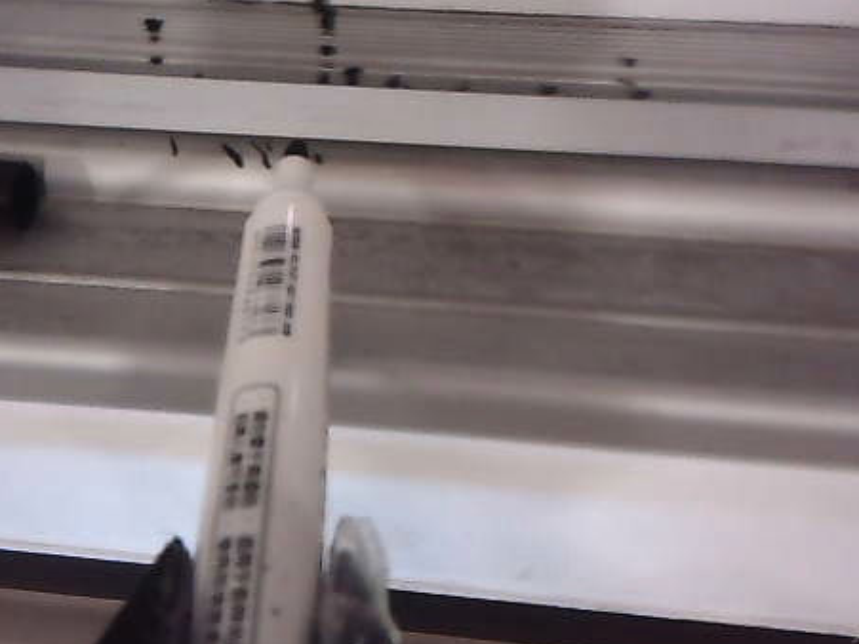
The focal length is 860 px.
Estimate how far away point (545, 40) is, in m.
0.179
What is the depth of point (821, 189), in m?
0.189
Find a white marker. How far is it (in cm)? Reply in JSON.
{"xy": [261, 536], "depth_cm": 9.3}
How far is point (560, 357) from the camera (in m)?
0.159
